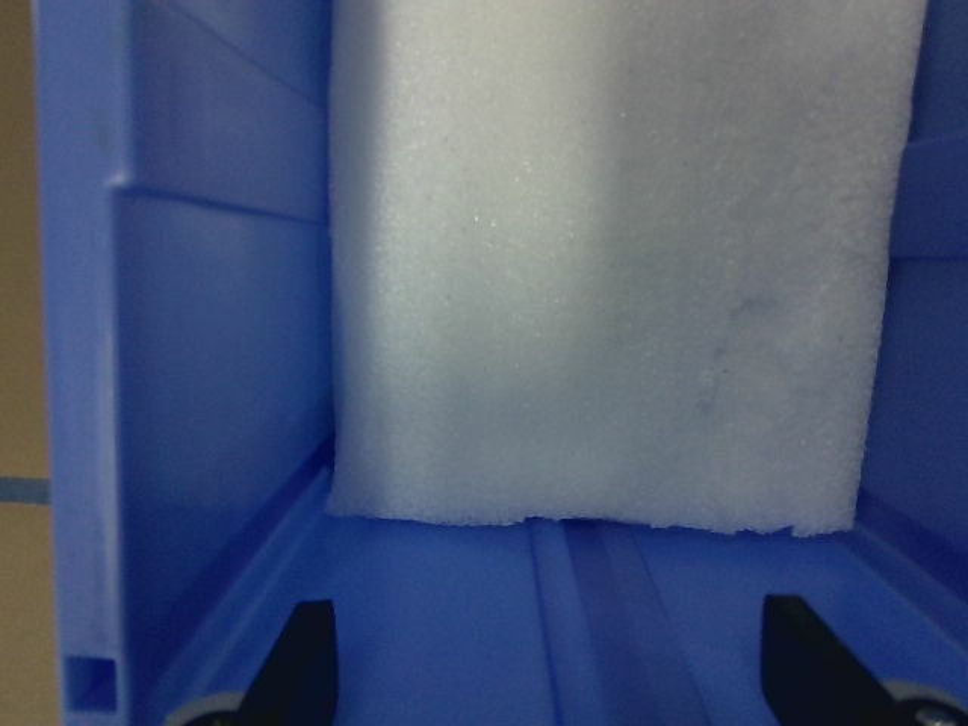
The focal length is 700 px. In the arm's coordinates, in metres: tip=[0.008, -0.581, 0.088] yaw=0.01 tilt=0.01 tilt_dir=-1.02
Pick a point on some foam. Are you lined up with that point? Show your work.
Foam: pixel (613, 207)
Going straight down, the gripper lands at: (532, 550)
Gap right in the picture ≈ 0.026 m
Gap up in the picture ≈ 0.098 m
Picture right, in the arm's axes = (cos(yaw), sin(yaw)) = (cos(0.01), sin(0.01)) = (1.000, 0.010)
Picture up, in the arm's axes = (-sin(yaw), cos(yaw)) = (-0.010, 1.000)
Move = gap right × picture right + gap up × picture up = 0.026 × (1.000, 0.010) + 0.098 × (-0.010, 1.000) = (0.025, 0.098) m
New position = tip + move = (0.008, -0.581) + (0.025, 0.098) = (0.033, -0.483) m
Distance to move = √(0.025² + 0.098²) = 0.101 m
Lined up (within 0.02 m)? 0.101 ≥ 0.02, so no
